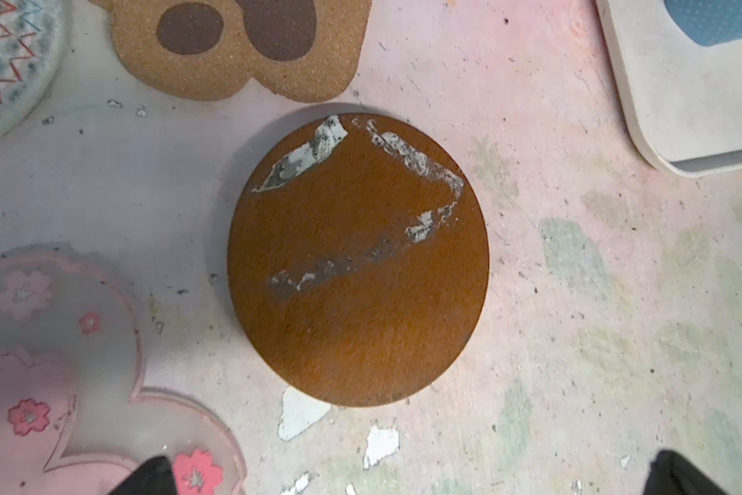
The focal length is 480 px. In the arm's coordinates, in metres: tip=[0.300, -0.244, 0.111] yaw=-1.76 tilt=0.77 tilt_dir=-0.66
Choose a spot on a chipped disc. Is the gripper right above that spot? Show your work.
Chipped disc: pixel (356, 259)
Where the gripper would land: (305, 393)
Offset right in the picture ~ 0.019 m
Offset up in the picture ~ 0.046 m
Picture right, in the arm's axes = (cos(yaw), sin(yaw)) = (cos(-1.76), sin(-1.76)) = (-0.188, -0.982)
Picture up, in the arm's axes = (-sin(yaw), cos(yaw)) = (0.982, -0.188)
Move = offset right * picture right + offset up * picture up = 0.019 * (-0.188, -0.982) + 0.046 * (0.982, -0.188) = (0.042, -0.027) m
Target = tip + move = (0.300, -0.244) + (0.042, -0.027) = (0.342, -0.271) m
Length of the move = sqrt(0.042**2 + (-0.027)**2) = 0.050 m
Lined up (within 0.02 m)? 0.050 >= 0.02, so no
